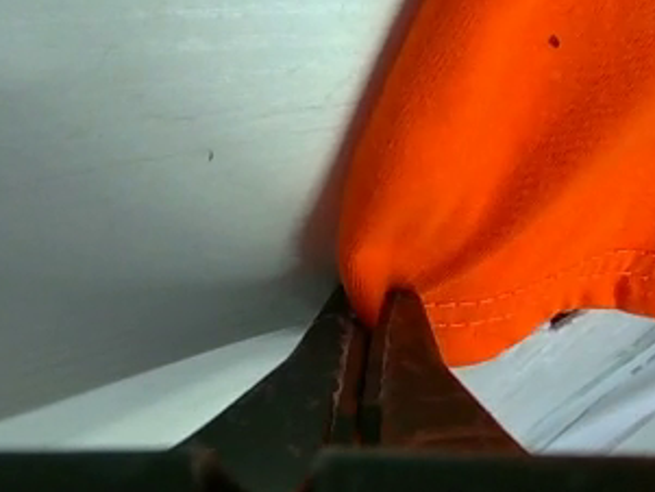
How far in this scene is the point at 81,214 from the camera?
97mm

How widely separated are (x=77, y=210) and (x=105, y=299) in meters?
0.02

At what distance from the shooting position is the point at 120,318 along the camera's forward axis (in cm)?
12.1

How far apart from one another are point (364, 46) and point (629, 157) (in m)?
0.07

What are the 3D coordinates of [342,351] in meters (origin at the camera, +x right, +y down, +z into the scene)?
(0.002, 0.014, 0.113)

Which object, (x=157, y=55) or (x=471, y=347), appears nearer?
(x=157, y=55)

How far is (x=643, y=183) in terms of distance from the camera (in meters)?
0.16

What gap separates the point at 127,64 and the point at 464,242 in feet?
0.24

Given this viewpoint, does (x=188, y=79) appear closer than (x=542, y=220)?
Yes

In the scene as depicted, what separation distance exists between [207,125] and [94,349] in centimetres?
4.5

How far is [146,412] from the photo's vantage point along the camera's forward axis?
0.15 meters

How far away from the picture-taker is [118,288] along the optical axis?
0.375ft

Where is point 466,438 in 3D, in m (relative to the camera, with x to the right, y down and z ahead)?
(0.014, 0.019, 0.083)

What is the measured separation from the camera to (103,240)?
10.4 centimetres

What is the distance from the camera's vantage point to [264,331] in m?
0.15

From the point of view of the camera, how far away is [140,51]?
8.1 centimetres

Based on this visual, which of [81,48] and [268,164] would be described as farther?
[268,164]

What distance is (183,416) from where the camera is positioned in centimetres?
16.2

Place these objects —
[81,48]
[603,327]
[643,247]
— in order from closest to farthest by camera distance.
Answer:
[81,48] < [643,247] < [603,327]

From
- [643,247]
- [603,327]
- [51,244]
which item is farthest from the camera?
[603,327]

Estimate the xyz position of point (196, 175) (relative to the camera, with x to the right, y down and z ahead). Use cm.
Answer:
(-1.5, -0.8, 10.2)

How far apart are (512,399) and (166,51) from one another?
0.859 feet
